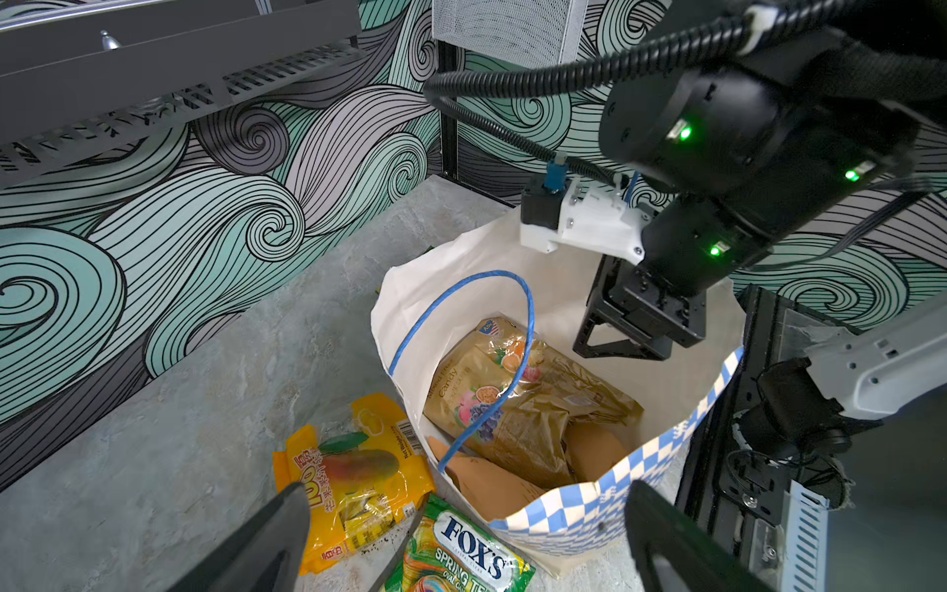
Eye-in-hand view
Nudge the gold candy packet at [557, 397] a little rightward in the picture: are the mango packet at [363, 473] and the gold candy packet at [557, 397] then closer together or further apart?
further apart
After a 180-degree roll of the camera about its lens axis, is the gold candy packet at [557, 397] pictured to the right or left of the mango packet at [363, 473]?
left
